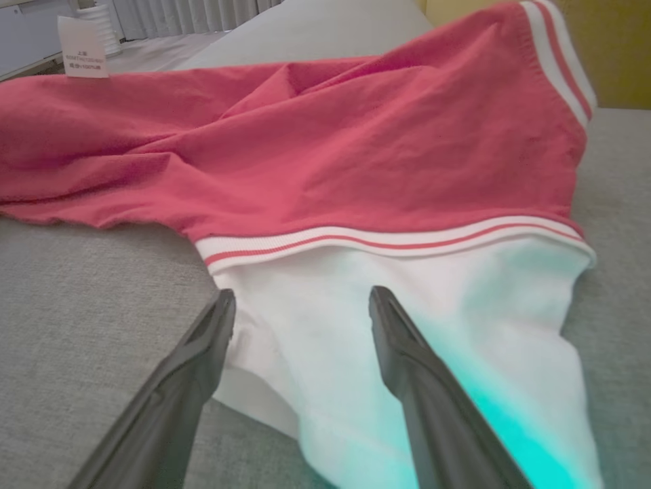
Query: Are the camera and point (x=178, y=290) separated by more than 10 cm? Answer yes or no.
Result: yes
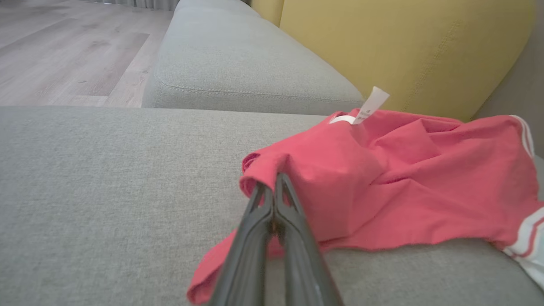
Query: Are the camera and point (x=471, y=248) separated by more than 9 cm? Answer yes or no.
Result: yes
